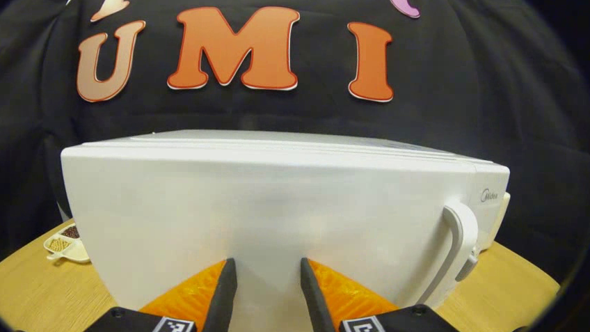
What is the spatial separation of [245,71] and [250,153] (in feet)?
1.687

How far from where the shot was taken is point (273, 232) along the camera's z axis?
13.1 centimetres

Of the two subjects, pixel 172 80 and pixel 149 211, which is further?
pixel 172 80

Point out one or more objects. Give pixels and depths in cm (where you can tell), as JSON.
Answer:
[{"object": "microwave", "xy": [266, 222], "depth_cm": 12.9}, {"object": "handle", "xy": [457, 243]}]

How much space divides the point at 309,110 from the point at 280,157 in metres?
0.504

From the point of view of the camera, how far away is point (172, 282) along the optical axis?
0.137 m

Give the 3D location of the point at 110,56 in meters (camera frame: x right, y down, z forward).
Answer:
(-0.581, -0.421, 0.453)

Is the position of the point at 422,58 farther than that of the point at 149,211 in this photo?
Yes

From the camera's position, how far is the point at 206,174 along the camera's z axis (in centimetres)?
11.8

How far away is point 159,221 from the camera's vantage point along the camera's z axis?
123mm

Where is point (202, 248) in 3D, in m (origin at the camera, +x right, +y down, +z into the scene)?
(-0.061, 0.064, 0.131)

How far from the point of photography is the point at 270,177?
0.403ft

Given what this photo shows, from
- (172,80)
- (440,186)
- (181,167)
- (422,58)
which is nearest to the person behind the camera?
(181,167)

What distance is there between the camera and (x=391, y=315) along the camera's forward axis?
66mm

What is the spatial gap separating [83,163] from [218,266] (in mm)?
129

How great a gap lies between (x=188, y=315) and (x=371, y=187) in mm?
127

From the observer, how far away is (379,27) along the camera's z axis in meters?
0.573

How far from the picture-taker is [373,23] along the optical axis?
567 mm
